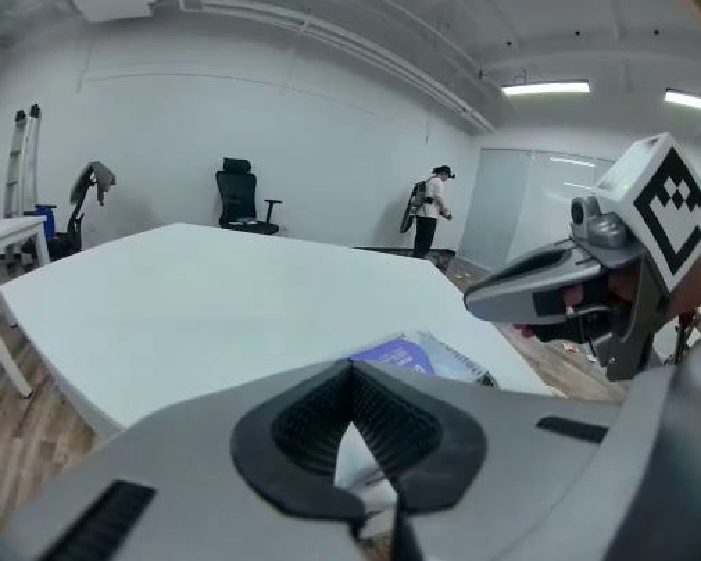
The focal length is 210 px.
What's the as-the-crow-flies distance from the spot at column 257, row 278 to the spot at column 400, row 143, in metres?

3.45

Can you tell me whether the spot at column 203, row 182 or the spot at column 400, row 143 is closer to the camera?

spot at column 203, row 182

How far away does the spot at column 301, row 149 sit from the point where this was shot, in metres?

2.30

